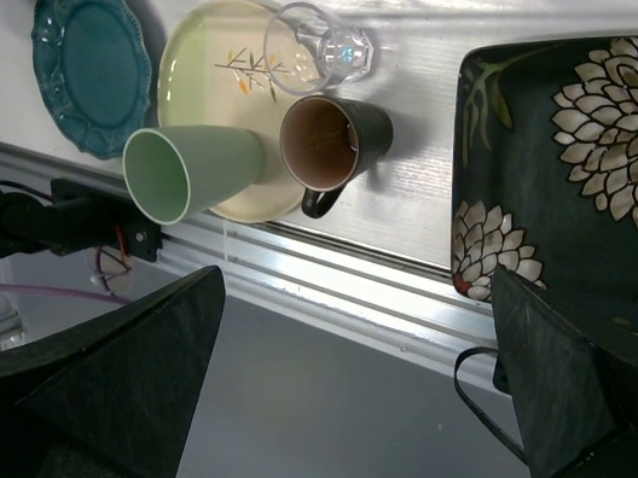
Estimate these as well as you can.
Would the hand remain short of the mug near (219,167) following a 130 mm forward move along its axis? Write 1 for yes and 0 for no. 1
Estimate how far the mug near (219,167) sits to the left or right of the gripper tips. left: 122 mm
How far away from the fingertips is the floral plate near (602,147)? 246 mm
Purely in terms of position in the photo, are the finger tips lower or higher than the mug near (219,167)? lower
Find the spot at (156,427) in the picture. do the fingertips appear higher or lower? higher
